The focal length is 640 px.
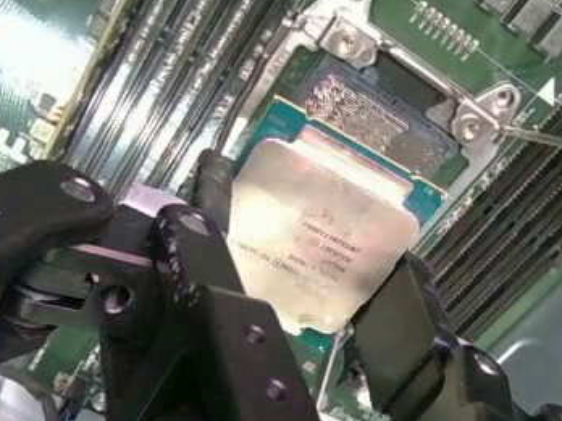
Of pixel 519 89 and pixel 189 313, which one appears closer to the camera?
pixel 189 313

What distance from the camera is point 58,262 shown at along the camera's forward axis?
99 millimetres

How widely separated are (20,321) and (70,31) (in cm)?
12.1

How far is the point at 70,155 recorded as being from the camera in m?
0.207

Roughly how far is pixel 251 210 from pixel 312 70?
0.229ft

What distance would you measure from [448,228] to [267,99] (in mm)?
77

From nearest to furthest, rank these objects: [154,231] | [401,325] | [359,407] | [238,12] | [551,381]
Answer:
[154,231] → [401,325] → [238,12] → [551,381] → [359,407]

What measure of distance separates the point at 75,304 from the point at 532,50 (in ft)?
0.511

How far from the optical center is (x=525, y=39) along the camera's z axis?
19.4 centimetres

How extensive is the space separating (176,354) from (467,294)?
0.542 feet

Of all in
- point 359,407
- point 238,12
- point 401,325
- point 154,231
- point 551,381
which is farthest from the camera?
point 359,407

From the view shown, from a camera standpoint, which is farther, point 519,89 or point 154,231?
point 519,89

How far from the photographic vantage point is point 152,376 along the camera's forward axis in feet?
0.306

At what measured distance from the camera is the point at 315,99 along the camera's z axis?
0.652 ft

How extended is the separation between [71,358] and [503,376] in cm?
18.3

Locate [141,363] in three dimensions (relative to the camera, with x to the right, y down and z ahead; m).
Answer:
(-0.022, 0.024, 0.100)

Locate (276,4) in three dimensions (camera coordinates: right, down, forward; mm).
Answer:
(-1, -59, 188)

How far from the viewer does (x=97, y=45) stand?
19.4 cm

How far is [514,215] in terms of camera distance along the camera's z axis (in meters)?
0.213

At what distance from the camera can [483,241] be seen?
22.0 centimetres

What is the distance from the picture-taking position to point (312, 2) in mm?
188

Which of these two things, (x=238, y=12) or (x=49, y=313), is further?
(x=238, y=12)

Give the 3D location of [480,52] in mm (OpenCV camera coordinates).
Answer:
(59, -47, 196)
